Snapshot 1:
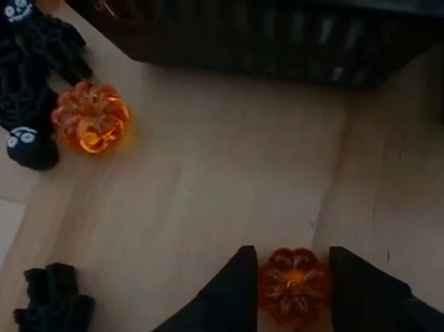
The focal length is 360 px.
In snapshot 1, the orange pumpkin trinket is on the left.
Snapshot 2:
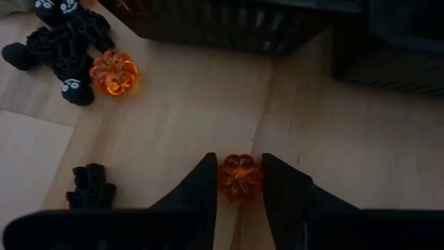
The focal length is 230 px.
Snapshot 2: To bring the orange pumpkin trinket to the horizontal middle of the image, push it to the right.
